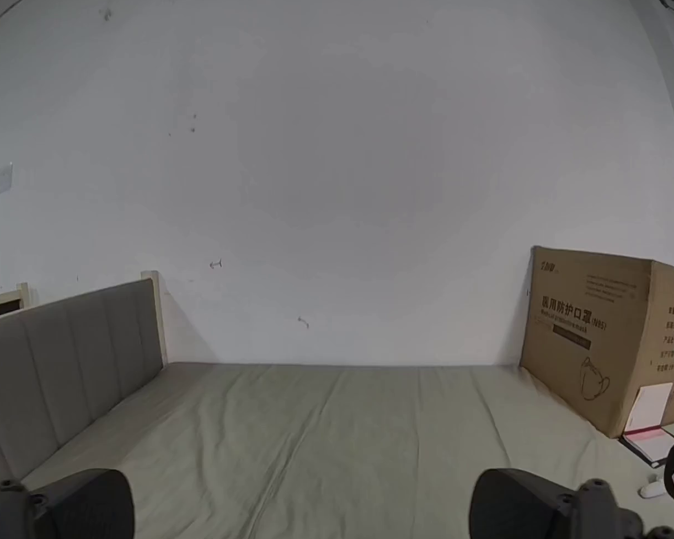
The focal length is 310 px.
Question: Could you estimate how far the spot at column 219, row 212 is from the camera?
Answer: Roughly 1.100 m.

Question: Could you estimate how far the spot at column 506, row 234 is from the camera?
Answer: Roughly 1.124 m.

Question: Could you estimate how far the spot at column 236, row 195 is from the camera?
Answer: Roughly 1.097 m.

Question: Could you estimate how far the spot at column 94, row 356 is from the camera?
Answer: Roughly 0.673 m.

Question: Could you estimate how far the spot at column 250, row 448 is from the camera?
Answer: Roughly 0.592 m.

